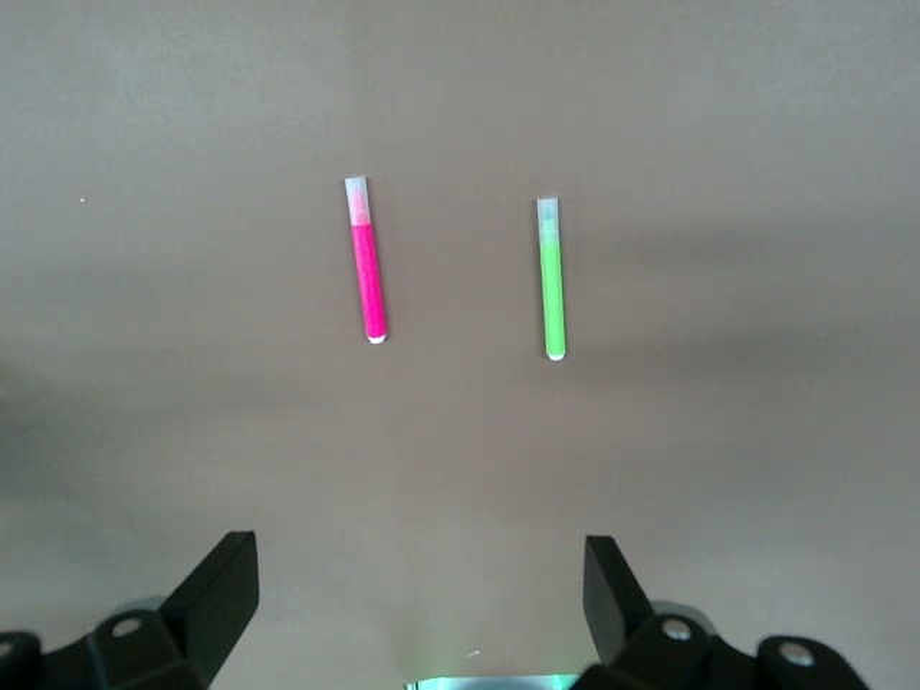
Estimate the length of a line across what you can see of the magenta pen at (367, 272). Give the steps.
Physical span ~ 13.3 cm
Edge pixels: (355, 177), (377, 342)
Span in pixels = sqrt((377 - 355)**2 + (342 - 177)**2) = 166 px
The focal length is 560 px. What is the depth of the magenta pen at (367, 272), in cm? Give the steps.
Distance from the camera = focal length * physical span / span in pixels = 560 * 13.3 / 166 = 44.9 cm
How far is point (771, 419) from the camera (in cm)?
49.6
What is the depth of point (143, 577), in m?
0.563
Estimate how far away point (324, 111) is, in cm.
41.1
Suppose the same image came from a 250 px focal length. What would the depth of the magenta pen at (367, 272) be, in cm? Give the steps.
Distance from the camera = focal length * physical span / span in pixels = 250 * 13.3 / 166 = 20.0 cm
